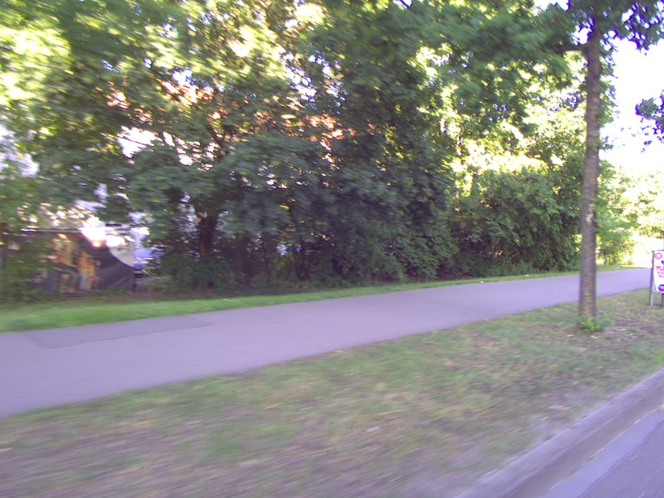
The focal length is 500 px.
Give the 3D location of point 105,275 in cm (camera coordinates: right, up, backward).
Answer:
(-672, -75, -1443)

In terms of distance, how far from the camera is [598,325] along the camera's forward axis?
7.49 metres

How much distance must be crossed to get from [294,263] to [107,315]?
12039 millimetres

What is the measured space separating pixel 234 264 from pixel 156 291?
13.7 feet

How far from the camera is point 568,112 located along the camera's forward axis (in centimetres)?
1909

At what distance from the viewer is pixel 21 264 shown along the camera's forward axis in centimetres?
1218

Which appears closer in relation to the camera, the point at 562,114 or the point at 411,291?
the point at 411,291

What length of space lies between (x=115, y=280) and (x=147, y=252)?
1425mm

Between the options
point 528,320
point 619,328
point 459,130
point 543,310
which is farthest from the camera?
point 459,130

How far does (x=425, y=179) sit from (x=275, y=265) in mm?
9271

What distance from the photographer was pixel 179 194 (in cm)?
1034

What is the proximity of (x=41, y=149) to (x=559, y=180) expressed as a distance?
17707mm

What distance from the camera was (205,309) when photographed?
822cm

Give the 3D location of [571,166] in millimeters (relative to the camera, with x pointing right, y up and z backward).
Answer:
(9022, 3004, -19273)

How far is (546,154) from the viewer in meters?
22.3

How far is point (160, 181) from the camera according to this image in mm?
9099

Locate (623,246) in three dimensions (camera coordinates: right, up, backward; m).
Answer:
(18.48, 0.17, -32.91)

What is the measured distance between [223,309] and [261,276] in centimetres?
886

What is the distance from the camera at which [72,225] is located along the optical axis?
628 inches

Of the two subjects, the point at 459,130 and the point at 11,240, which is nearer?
the point at 11,240

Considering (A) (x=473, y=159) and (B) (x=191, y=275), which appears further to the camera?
(A) (x=473, y=159)

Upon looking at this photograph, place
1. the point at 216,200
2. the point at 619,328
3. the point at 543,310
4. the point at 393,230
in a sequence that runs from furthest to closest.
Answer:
the point at 393,230, the point at 216,200, the point at 543,310, the point at 619,328

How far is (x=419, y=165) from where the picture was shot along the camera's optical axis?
13.9 m
